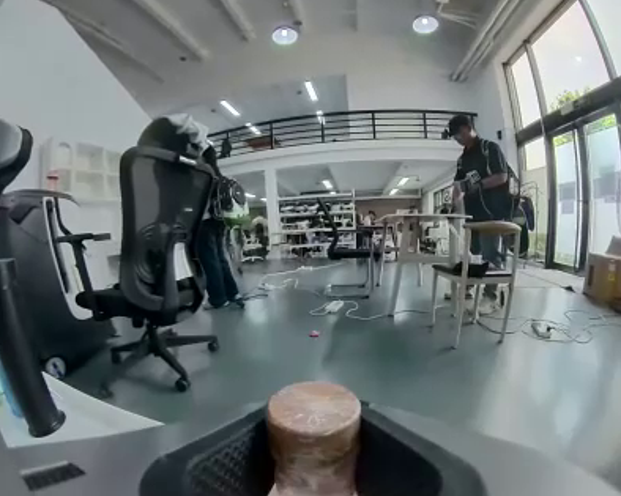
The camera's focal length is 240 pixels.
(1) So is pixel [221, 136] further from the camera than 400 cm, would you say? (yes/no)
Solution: yes
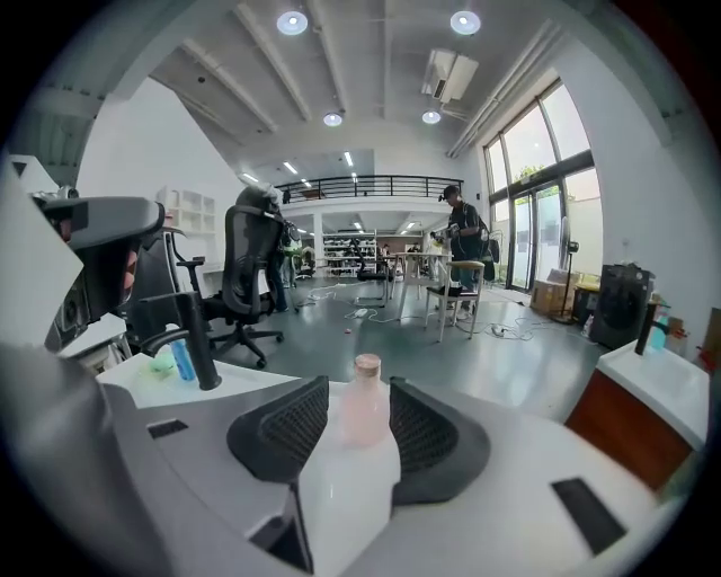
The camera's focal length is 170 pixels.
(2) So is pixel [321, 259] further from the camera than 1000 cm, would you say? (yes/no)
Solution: no
